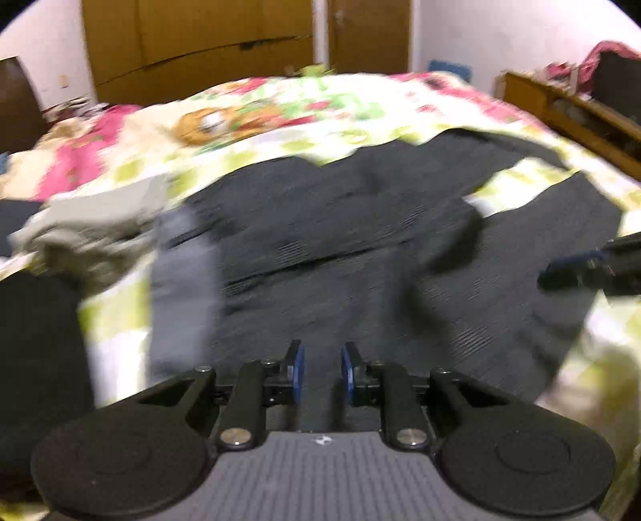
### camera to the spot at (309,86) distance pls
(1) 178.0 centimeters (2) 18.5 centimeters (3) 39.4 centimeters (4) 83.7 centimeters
4

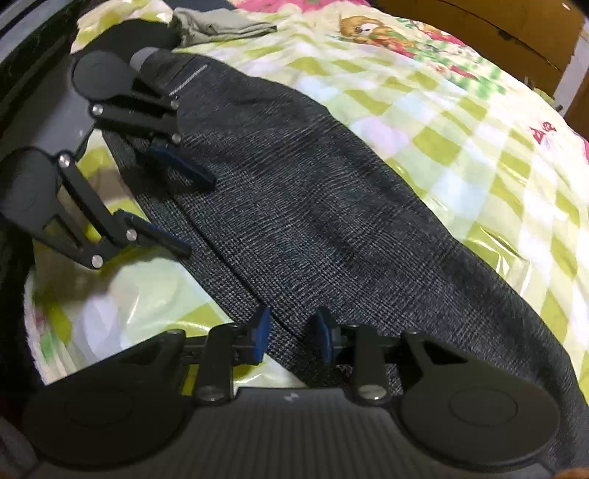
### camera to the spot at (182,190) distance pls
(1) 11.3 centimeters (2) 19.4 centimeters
2

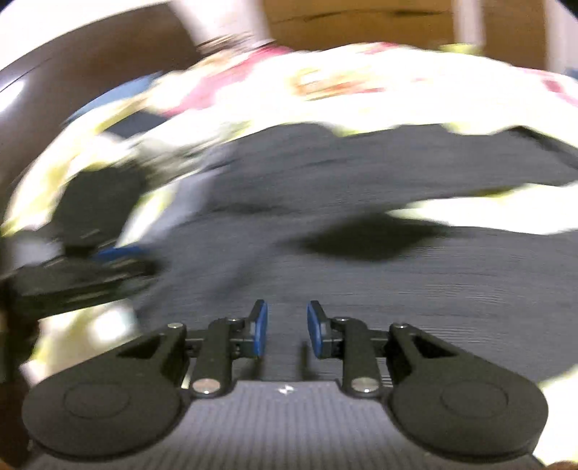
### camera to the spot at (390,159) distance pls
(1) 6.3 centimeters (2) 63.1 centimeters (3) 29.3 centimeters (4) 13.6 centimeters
3

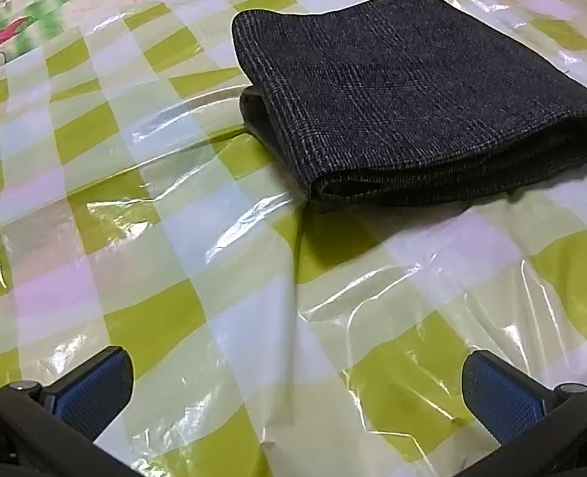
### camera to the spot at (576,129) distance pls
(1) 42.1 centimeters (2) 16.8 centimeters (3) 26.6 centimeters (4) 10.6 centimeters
3

